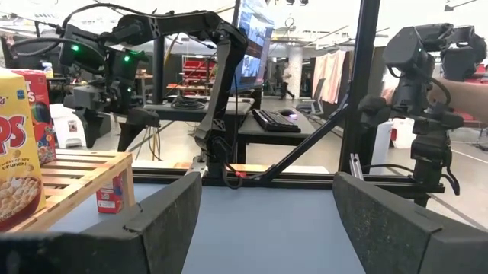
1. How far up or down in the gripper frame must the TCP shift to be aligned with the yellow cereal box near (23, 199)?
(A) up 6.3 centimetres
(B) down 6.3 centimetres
B
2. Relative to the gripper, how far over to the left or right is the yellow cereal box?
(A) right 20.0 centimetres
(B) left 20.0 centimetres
B
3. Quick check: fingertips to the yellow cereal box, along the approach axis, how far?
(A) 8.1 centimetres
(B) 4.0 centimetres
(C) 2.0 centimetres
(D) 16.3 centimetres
A
